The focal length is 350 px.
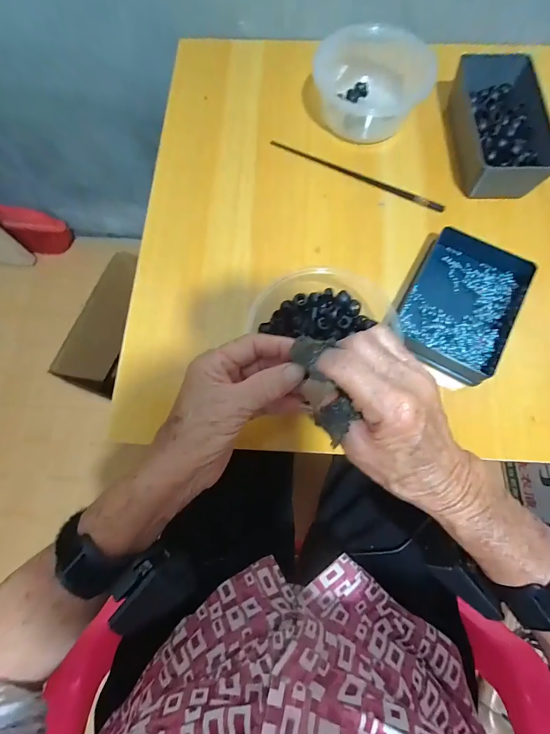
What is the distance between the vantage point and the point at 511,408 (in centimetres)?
35.8

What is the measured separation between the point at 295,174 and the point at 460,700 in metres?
0.596

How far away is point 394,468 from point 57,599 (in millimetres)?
238

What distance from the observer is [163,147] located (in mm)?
464

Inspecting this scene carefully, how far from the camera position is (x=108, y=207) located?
0.884 meters

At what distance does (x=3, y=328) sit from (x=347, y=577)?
110.2 cm

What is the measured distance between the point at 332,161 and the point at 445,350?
28.5cm

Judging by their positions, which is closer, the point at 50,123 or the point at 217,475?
the point at 217,475

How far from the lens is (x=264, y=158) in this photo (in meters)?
0.455

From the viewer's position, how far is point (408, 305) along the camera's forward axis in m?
0.385

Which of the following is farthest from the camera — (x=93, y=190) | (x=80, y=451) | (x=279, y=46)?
(x=80, y=451)

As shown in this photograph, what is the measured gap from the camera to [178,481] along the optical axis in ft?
0.746

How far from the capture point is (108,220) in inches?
37.30

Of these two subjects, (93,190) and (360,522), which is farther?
(93,190)

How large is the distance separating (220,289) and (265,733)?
369 mm

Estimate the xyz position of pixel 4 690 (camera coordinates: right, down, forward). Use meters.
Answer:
(-0.173, 0.206, 0.222)

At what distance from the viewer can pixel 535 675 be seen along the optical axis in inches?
11.66

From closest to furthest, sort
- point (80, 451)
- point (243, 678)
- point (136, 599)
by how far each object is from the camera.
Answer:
point (136, 599), point (243, 678), point (80, 451)

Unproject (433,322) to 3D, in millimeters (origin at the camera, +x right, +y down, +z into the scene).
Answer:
(173, -49, 379)

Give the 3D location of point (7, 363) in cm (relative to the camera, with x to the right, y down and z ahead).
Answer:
(-68.6, -0.8, 89.2)

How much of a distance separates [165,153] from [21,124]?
0.475 m

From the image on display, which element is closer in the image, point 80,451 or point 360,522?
point 360,522

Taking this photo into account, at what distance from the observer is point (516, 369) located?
0.369 m
